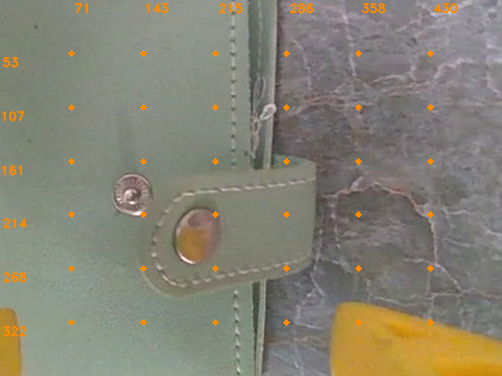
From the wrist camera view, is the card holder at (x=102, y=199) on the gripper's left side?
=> yes
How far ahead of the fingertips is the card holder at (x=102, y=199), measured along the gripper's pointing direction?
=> 4.0 centimeters
